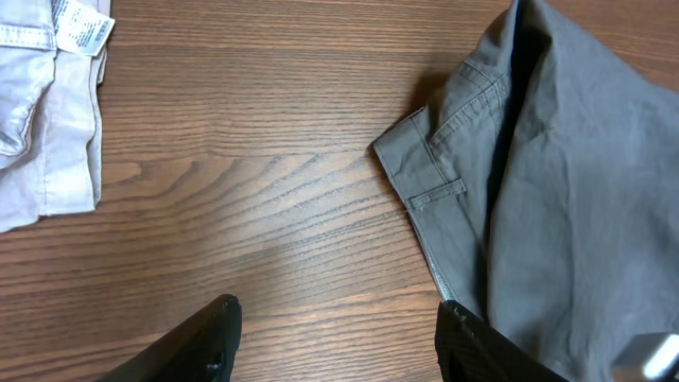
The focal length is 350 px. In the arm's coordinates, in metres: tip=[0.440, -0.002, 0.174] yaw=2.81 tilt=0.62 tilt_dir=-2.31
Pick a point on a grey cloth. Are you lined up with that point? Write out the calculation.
Grey cloth: at (532, 162)
Spot straight below the gripper: (275, 259)
Gap right in the picture ≈ 0.165 m
Gap up in the picture ≈ 0.071 m
Picture right, in the arm's axes = (cos(yaw), sin(yaw)) = (cos(2.81), sin(2.81)) = (-0.946, 0.326)
Picture up, in the arm's axes = (-sin(yaw), cos(yaw)) = (-0.326, -0.946)
Move = gap right × picture right + gap up × picture up = 0.165 × (-0.946, 0.326) + 0.071 × (-0.326, -0.946) = (-0.179, -0.013) m
New position = tip + move = (0.440, -0.002) + (-0.179, -0.013) = (0.261, -0.015) m
Length of the move = √((-0.179)² + (-0.013)²) = 0.179 m
Lined up (within 0.02 m)? 0.179 ≥ 0.02, so no
